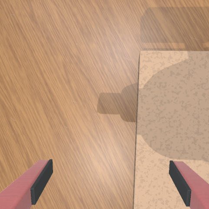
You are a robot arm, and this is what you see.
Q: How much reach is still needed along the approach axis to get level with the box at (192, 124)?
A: Close to 0.088 meters.
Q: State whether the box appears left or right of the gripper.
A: Pretty sure it's right.
